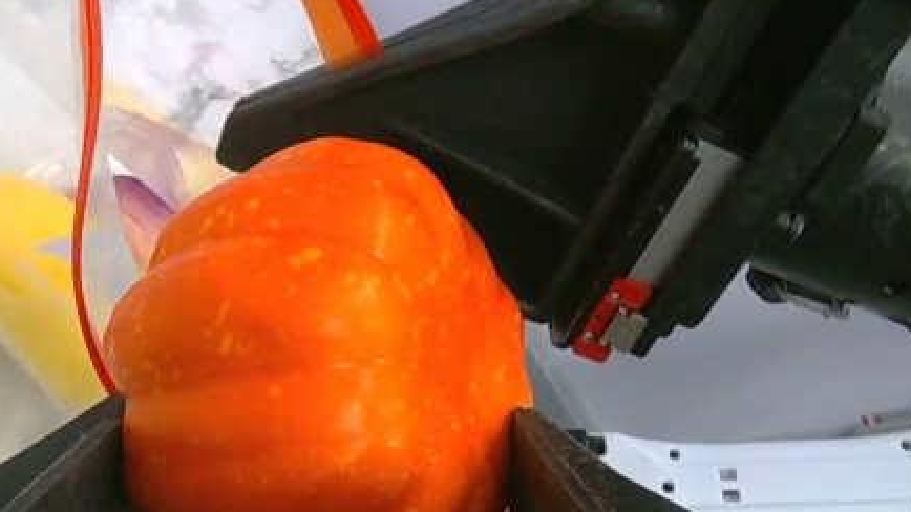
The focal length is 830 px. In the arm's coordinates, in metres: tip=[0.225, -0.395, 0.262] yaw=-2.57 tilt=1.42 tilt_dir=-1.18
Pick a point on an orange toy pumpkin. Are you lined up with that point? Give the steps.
Orange toy pumpkin: pixel (320, 380)
Spot straight below the gripper: (321, 428)
Error right in the image ≈ -0.031 m
Error up in the image ≈ -0.009 m (as if seen from straight overhead; perspective puts the point's pixel above the landing spot)
Image right, in the arm's axes = (cos(yaw), sin(yaw)) = (cos(-2.57), sin(-2.57)) = (-0.841, -0.541)
Image up, in the arm's axes = (-sin(yaw), cos(yaw)) = (0.541, -0.841)
Move = error right × image right + error up × image up = -0.031 × (-0.841, -0.541) + (-0.009) × (0.541, -0.841) = (0.021, 0.024) m
Goal = tip + move = (0.225, -0.395) + (0.021, 0.024) = (0.246, -0.371) m
Length of the move = √(0.021² + 0.024²) = 0.032 m
Lined up (within 0.02 m)? 0.032 ≥ 0.02, so no
